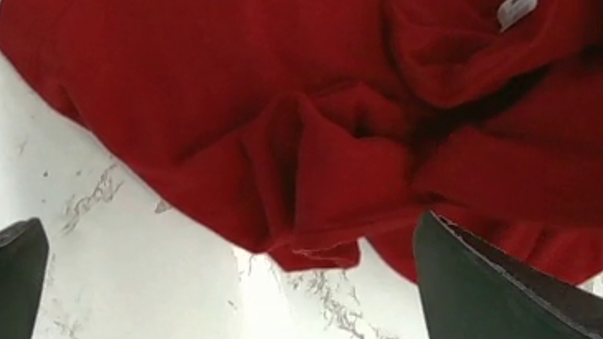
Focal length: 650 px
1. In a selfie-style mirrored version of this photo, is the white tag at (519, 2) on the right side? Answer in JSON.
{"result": "no"}
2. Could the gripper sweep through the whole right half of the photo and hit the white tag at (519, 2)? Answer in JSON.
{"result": "yes"}
